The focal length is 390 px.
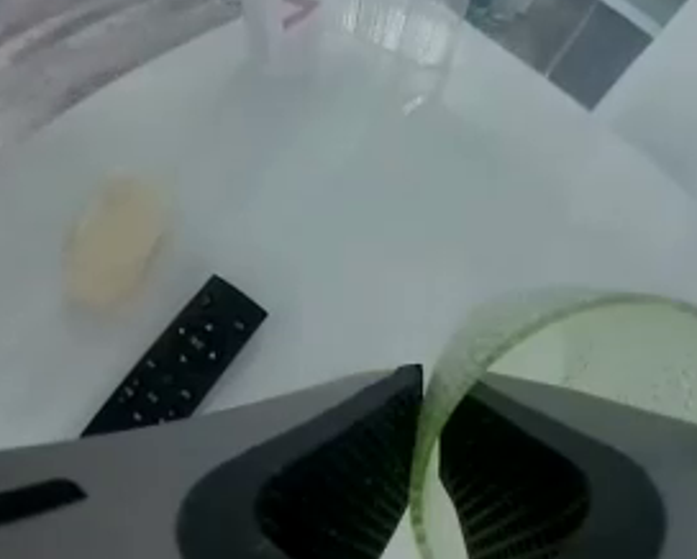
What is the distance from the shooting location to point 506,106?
0.34 metres

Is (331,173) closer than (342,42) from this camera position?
Yes

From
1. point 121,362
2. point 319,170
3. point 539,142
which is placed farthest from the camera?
point 539,142

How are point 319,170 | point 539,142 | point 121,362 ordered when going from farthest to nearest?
1. point 539,142
2. point 319,170
3. point 121,362

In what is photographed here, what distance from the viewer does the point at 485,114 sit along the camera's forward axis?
1.097 feet

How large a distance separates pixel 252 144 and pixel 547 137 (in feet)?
0.92

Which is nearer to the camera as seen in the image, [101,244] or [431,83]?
[101,244]

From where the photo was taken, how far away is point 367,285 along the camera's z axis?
0.26 metres

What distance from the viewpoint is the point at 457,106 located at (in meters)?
0.33

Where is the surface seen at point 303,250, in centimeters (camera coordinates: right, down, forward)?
(-3.0, -1.9, 26.5)

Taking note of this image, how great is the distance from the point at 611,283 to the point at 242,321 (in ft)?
0.95

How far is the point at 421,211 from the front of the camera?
287 millimetres

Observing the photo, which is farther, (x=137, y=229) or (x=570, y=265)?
(x=570, y=265)

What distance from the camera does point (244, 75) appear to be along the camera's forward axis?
309 millimetres

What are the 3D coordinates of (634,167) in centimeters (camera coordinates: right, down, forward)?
(31.4, -11.2, 34.3)

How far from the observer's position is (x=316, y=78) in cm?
32.0

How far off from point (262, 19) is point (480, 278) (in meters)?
0.26

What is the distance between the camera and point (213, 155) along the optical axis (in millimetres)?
280

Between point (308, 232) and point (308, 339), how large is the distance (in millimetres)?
73

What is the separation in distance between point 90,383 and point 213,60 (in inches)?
10.61

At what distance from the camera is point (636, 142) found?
1.162 feet

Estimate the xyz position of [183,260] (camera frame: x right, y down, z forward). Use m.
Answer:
(-0.107, -0.010, 0.251)

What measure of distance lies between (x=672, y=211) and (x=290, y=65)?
0.42m
